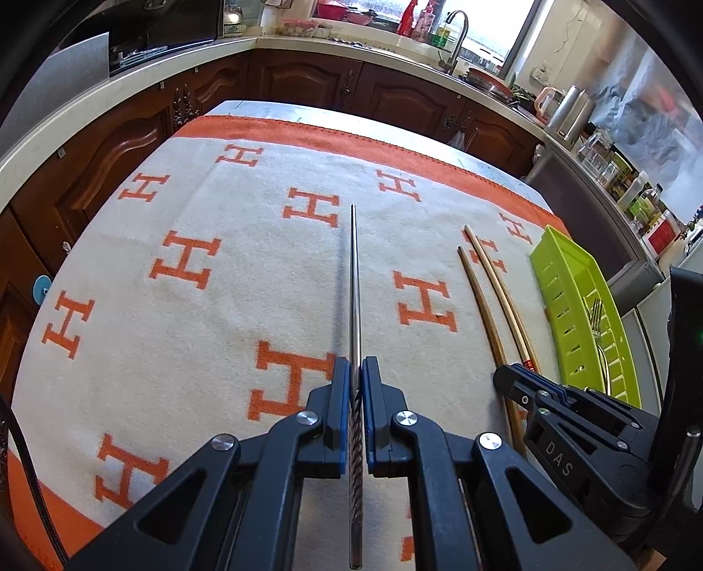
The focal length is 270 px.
**Question:** what's the real distance point x=341, y=227 to point x=271, y=194
**Answer:** 7.0 cm.

**Question:** What's the camera's distance to point x=384, y=78?
**Answer:** 64.0 cm.

**Question:** Determine whether point x=531, y=281 is positioned at a distance of less than 20 cm from the camera.
**Answer:** No.

**Question:** Range to point x=324, y=458?
**Answer:** 6.6 cm.

**Question:** How far does the camera sit from point x=149, y=450?
**Answer:** 9.4 cm.

**Question:** how far point x=357, y=161 from point x=324, y=458
**Answer:** 29.7 cm.

